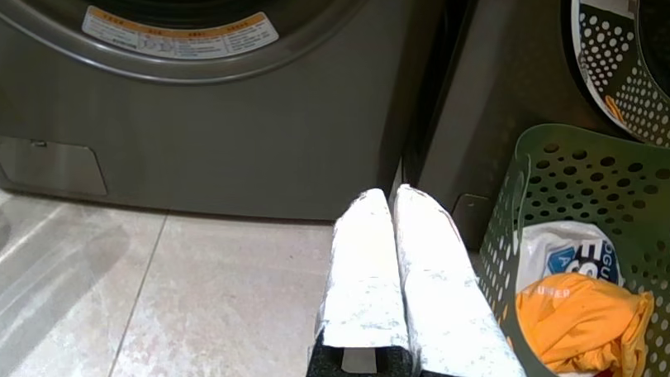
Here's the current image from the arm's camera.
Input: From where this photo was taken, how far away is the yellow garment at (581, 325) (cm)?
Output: Approx. 69.2 centimeters
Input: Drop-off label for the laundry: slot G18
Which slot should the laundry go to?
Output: The laundry should go to slot G18.
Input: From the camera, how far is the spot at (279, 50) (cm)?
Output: Approx. 69.7 centimeters
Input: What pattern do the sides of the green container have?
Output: They are covered in rows of small oval holes.
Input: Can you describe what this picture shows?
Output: White-covered gripper fingers point toward the front of a dark grey laundry machine on a tiled floor, with a green basket of clothes on the right.
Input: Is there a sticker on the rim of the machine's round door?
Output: Yes, there is.
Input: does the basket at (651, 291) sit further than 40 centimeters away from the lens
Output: Yes
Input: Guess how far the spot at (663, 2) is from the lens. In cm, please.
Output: Approx. 57.6 centimeters
